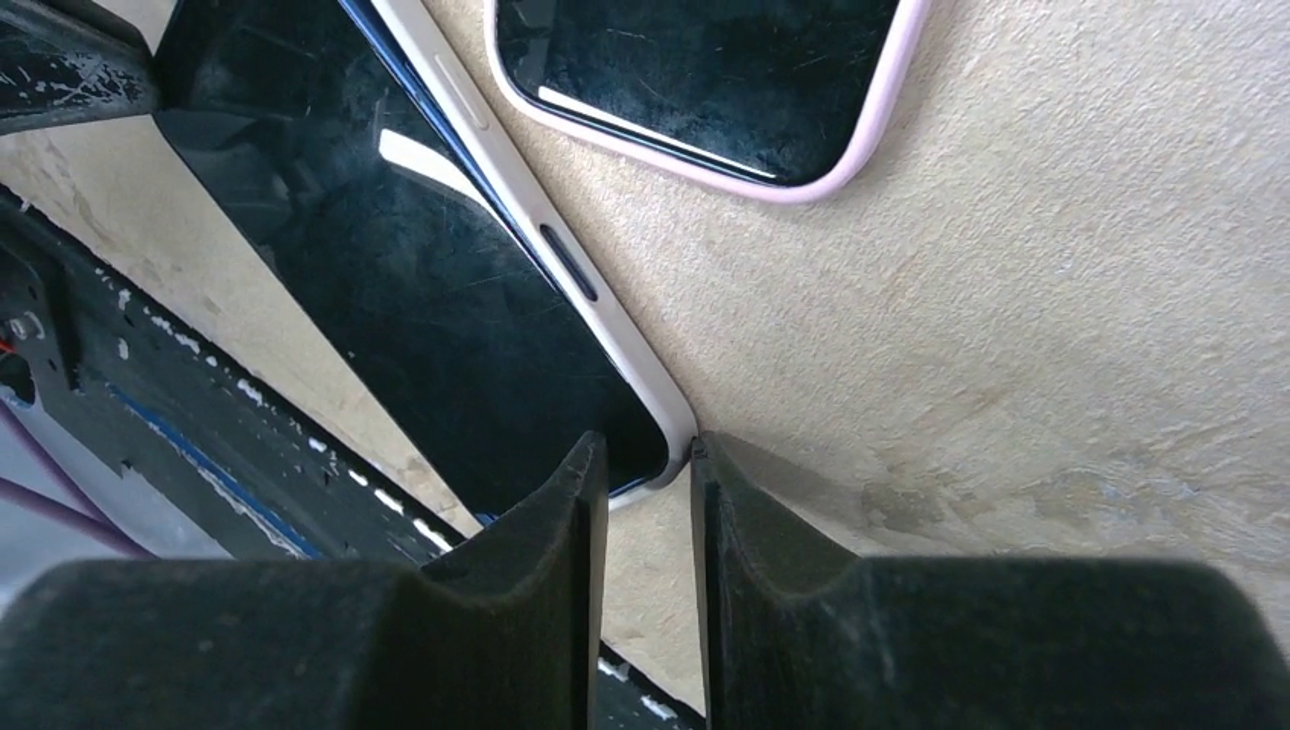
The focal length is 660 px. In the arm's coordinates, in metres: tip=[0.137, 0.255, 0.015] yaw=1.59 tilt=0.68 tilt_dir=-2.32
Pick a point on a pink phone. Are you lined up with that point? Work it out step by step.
Pink phone: pixel (737, 90)
Where the gripper would land if lowered straight down: (650, 443)
Offset right in the picture ≈ 0.019 m
Offset up in the picture ≈ 0.075 m
Picture right, in the arm's axes = (cos(yaw), sin(yaw)) = (cos(1.59), sin(1.59)) = (-0.019, 1.000)
Picture up, in the arm's axes = (-sin(yaw), cos(yaw)) = (-1.000, -0.019)
Move = offset right × picture right + offset up × picture up = 0.019 × (-0.019, 1.000) + 0.075 × (-1.000, -0.019) = (-0.075, 0.018) m
Target = tip + move = (0.137, 0.255) + (-0.075, 0.018) = (0.062, 0.273) m
Distance to move = √((-0.075)² + 0.018²) = 0.077 m
Lined up (within 0.02 m)? 0.077 ≥ 0.02, so no
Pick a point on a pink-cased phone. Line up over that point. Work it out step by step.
Pink-cased phone: pixel (803, 190)
Where the gripper would land if lowered straight down: (650, 443)
Offset right in the picture ≈ 0.032 m
Offset up in the picture ≈ 0.059 m
Picture right, in the arm's axes = (cos(yaw), sin(yaw)) = (cos(1.59), sin(1.59)) = (-0.019, 1.000)
Picture up, in the arm's axes = (-sin(yaw), cos(yaw)) = (-1.000, -0.019)
Move = offset right × picture right + offset up × picture up = 0.032 × (-0.019, 1.000) + 0.059 × (-1.000, -0.019) = (-0.060, 0.031) m
Target = tip + move = (0.137, 0.255) + (-0.060, 0.031) = (0.077, 0.286) m
Distance to move = √((-0.060)² + 0.031²) = 0.068 m
Lined up before moving (within 0.02 m)? 0.068 ≥ 0.02, so no
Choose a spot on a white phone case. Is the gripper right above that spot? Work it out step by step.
White phone case: pixel (481, 140)
Where the gripper would land if lowered straight down: (650, 443)
Offset right in the picture ≈ -0.037 m
Offset up in the picture ≈ 0.064 m
Picture right, in the arm's axes = (cos(yaw), sin(yaw)) = (cos(1.59), sin(1.59)) = (-0.019, 1.000)
Picture up, in the arm's axes = (-sin(yaw), cos(yaw)) = (-1.000, -0.019)
Move = offset right × picture right + offset up × picture up = -0.037 × (-0.019, 1.000) + 0.064 × (-1.000, -0.019) = (-0.063, -0.038) m
Target = tip + move = (0.137, 0.255) + (-0.063, -0.038) = (0.074, 0.217) m
Distance to move = √((-0.063)² + (-0.038)²) = 0.074 m
Lined up (within 0.02 m)? 0.074 ≥ 0.02, so no
